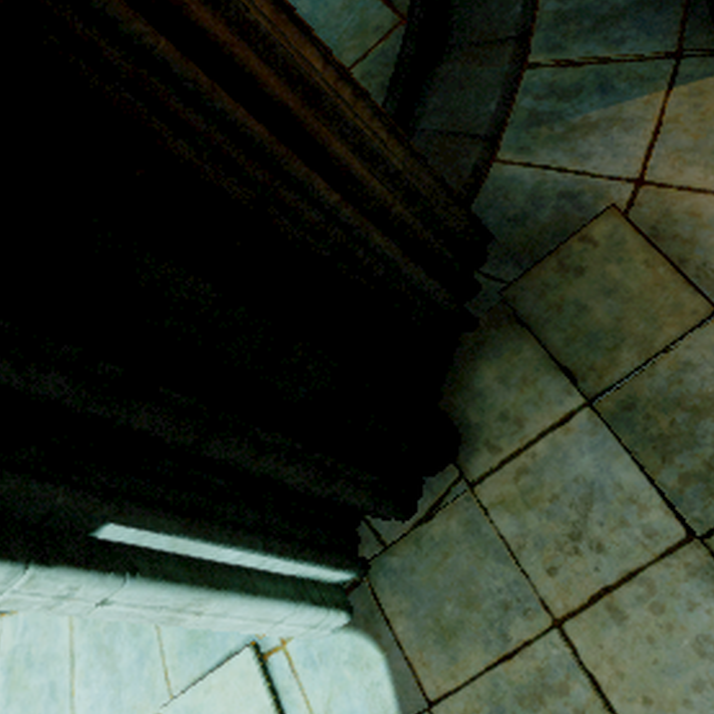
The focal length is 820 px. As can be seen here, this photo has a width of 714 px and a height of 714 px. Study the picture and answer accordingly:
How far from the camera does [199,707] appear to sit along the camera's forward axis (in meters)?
5.12

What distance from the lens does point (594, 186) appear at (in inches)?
195

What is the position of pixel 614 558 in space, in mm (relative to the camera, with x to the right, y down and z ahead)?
(1211, 938, 4326)

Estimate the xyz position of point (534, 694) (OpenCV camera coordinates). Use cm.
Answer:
(82, 159, 433)

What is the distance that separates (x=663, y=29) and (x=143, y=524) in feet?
13.6

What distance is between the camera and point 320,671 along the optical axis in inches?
193

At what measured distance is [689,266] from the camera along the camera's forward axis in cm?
458

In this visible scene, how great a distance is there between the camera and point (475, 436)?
4.84m

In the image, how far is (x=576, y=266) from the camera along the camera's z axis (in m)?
4.72

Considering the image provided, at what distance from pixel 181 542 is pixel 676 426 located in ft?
8.18

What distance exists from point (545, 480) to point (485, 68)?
279 cm

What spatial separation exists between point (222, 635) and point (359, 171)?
3.08m

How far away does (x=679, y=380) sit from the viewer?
4.44 m

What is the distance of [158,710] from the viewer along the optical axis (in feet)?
17.5

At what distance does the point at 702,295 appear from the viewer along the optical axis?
4.47 metres

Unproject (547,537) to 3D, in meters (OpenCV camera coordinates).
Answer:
(0.94, 0.88, 4.50)
